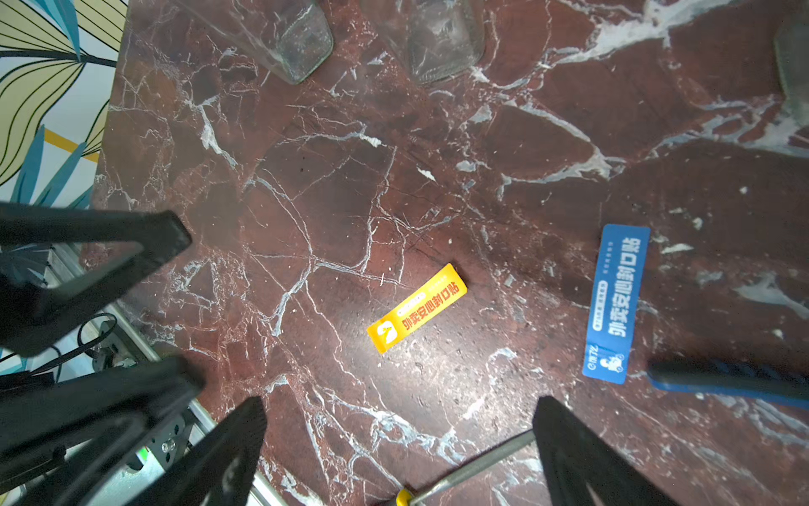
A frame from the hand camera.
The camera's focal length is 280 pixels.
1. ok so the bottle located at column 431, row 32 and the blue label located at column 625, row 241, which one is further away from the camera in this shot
the bottle
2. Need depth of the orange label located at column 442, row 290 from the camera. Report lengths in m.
~0.196 m
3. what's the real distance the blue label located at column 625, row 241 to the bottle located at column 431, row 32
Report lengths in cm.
~17.6 cm
